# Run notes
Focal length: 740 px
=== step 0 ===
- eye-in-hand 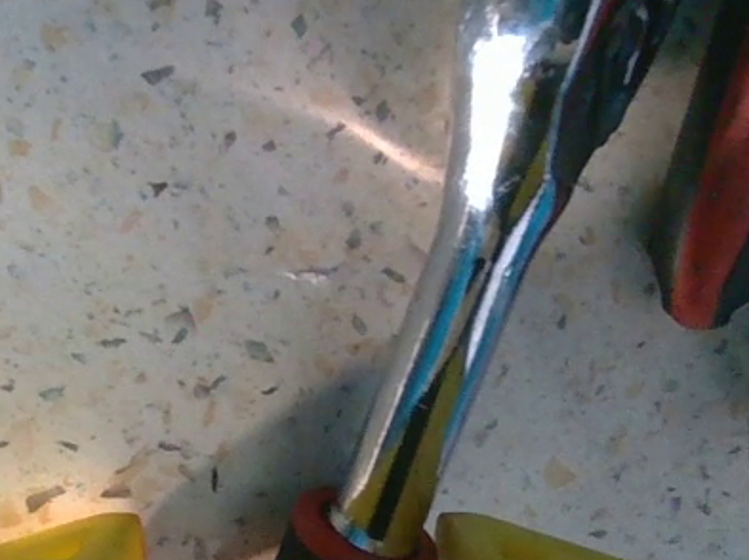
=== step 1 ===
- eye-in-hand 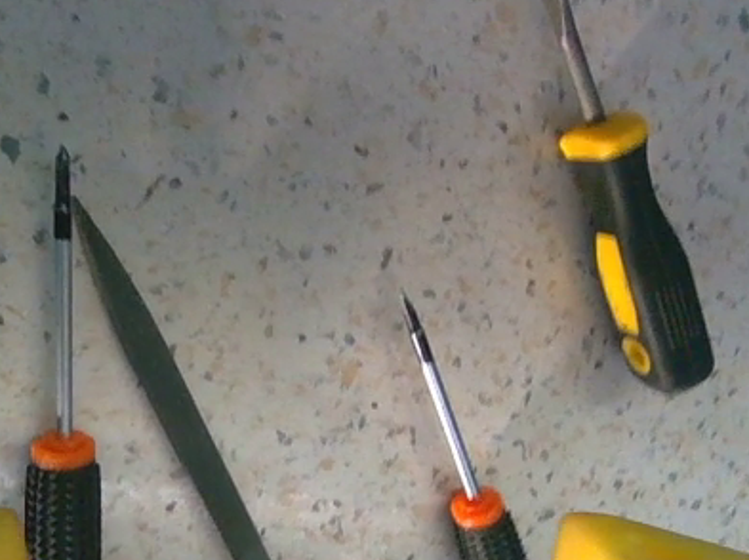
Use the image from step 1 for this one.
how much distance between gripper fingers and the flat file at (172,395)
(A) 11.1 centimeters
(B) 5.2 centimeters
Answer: B
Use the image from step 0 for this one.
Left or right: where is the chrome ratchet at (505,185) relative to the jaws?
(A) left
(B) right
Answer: B
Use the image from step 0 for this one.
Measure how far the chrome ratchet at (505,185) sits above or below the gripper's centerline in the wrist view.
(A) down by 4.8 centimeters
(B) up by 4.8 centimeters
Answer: B
